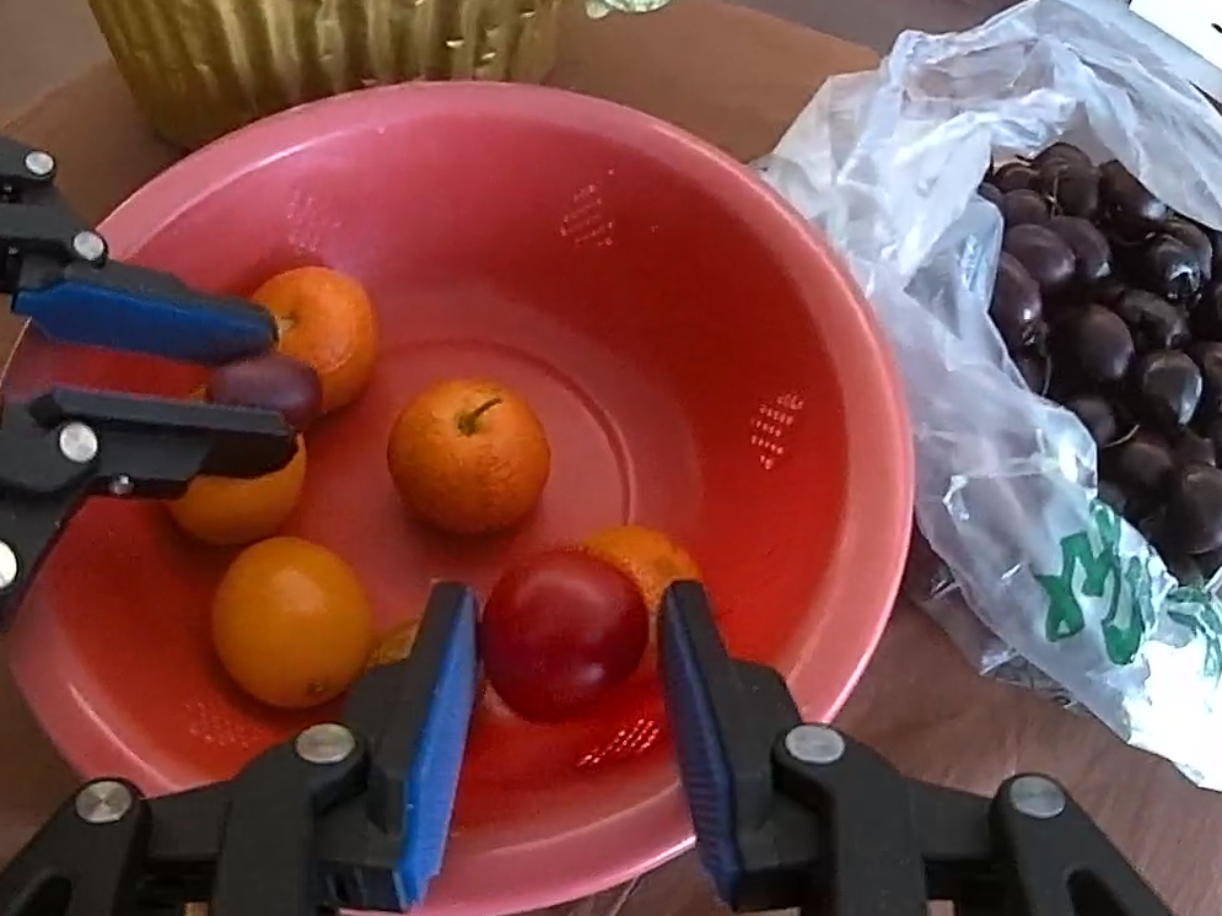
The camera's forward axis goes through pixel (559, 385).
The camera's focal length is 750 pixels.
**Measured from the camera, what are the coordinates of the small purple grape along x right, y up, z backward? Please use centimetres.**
[-6.3, 0.5, -15.2]

